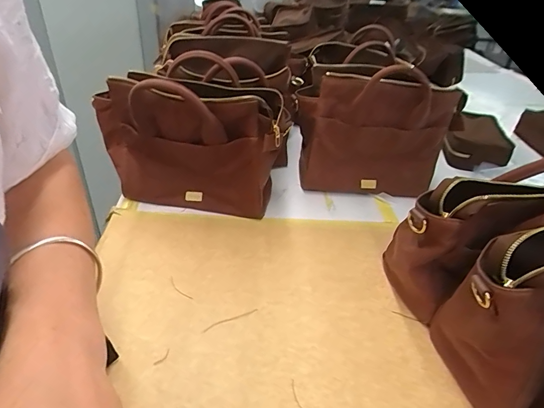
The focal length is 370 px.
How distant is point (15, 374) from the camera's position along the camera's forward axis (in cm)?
16.9

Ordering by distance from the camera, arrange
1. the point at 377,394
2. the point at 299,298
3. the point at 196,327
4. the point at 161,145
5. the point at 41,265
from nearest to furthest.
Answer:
the point at 41,265
the point at 377,394
the point at 196,327
the point at 299,298
the point at 161,145

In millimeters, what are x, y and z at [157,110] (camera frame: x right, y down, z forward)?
(-165, -135, 536)

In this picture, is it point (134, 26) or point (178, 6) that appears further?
point (178, 6)

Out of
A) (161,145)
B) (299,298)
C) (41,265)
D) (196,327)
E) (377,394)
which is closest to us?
(41,265)

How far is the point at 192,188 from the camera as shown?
61.5 centimetres

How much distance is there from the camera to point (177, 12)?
3.801 feet

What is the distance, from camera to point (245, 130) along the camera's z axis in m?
0.53

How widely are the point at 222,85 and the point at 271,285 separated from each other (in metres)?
0.30

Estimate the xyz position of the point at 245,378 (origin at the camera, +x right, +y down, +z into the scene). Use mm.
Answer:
(-29, 188, 399)

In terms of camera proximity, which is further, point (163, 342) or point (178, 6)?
point (178, 6)

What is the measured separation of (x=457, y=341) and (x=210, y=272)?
12.29 inches

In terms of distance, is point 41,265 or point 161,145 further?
point 161,145

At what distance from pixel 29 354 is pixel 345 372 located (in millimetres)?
334

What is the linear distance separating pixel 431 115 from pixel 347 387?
1.429ft

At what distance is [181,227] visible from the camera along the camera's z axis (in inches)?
23.07

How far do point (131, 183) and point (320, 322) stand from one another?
373 mm

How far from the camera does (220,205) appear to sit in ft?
2.02

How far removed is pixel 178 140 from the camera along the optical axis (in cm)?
55.4

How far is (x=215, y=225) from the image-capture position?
0.60 m

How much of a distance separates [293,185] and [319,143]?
0.10 m

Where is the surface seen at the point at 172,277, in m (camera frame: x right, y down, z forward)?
(-0.134, 0.099, 0.498)

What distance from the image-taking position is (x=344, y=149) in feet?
2.10
